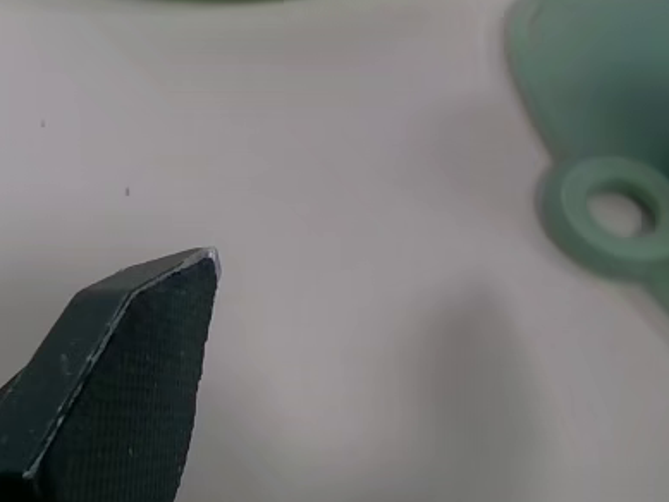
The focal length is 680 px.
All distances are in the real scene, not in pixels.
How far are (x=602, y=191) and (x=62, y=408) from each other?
14.9 centimetres

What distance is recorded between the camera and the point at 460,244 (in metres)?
0.164

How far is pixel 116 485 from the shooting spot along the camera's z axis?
71 mm

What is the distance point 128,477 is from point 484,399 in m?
0.085

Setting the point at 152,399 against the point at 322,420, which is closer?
the point at 152,399

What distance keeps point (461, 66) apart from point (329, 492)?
134 millimetres

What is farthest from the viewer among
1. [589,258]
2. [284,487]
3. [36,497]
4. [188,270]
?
[589,258]

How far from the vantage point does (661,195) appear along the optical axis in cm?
17.1

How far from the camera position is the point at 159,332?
82 millimetres

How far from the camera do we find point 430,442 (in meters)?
0.134

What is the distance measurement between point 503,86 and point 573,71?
0.078ft

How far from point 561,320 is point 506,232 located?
27 millimetres

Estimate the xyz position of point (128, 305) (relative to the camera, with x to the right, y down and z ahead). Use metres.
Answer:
(-0.022, 0.006, 0.076)

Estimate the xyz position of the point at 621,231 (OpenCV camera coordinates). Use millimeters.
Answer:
(73, -5, 167)

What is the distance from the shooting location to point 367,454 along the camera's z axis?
13.2 centimetres

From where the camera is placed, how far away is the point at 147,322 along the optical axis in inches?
3.13

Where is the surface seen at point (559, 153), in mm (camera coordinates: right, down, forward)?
(63, -27, 183)

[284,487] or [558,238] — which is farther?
[558,238]

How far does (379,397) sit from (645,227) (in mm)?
85

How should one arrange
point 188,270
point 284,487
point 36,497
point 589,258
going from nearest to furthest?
point 36,497, point 188,270, point 284,487, point 589,258

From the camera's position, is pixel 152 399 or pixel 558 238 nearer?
pixel 152 399

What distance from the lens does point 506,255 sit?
163 mm

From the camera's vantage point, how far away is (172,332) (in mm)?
87
